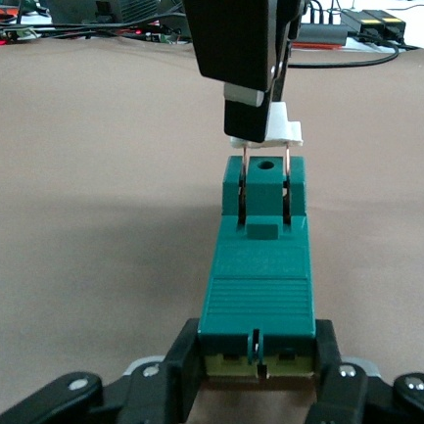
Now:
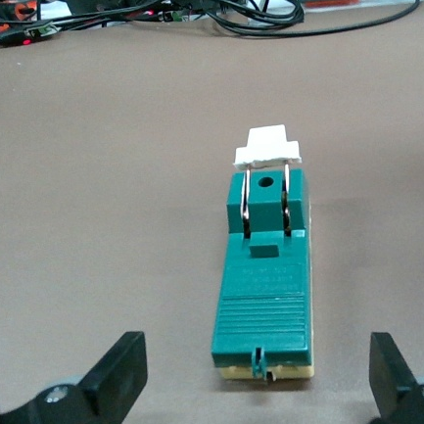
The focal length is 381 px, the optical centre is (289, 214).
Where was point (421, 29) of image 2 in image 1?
[402, 74]
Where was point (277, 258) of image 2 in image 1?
[276, 240]
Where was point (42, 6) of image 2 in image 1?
[22, 16]
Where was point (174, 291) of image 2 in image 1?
[149, 280]
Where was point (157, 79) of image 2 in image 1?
[140, 87]
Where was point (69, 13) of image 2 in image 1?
[51, 22]
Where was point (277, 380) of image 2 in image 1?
[271, 378]
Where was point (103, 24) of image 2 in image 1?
[87, 37]
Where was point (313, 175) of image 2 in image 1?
hidden
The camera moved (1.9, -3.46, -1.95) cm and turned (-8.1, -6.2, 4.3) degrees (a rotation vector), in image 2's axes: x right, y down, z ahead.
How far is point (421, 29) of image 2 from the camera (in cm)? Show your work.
In image 1: (402, 74)
Lens distortion: small
Corrected for the turn = (402, 74) rotated by (8.1, 6.2, -4.3) degrees = (444, -9)
Shift in y = -9 - 29 = -38 px
Pixels from centre = -9 - 214 = -223 px
Depth = (focal length × move down - pixels from centre × move ahead) / shift = (381 × (-3.46) - (-223) × (-1.95)) / (-38) = (-1318.26 - 434.85) / (-38) = -1753.11 / (-38) = 46.1 cm
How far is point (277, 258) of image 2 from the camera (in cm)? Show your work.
In image 1: (276, 240)
Lens distortion: small
Corrected for the turn = (276, 240) rotated by (8.1, 6.2, -4.3) degrees = (317, 185)
Shift in y = 185 - 258 = -73 px
Pixels from centre = 185 - 214 = -29 px
Depth = (focal length × move down - pixels from centre × move ahead) / shift = (381 × (-3.46) - (-29) × (-1.95)) / (-73) = (-1318.26 - 56.55) / (-73) = -1374.81 / (-73) = 18.8 cm
